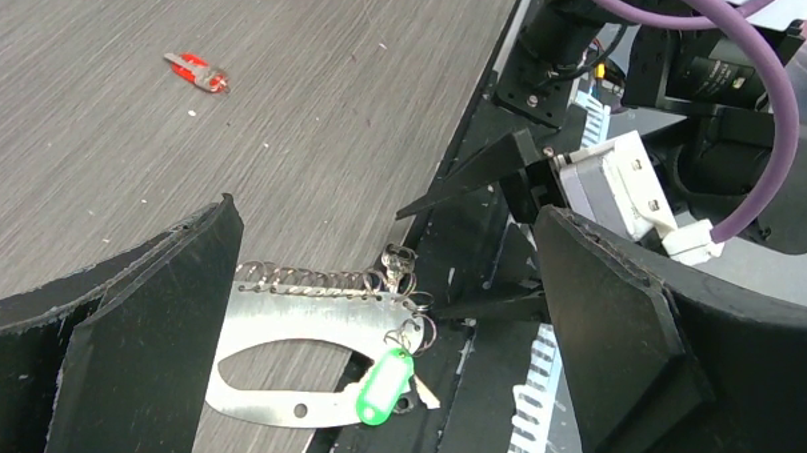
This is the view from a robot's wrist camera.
Operator: For alignment with the green tag at [382, 391], what lateral step should the arm take?
Robot: left by 9 mm
Operator: find the forward offset of the green tag at [382, 391] from the fingertips along the approach axis
Robot: 11 mm
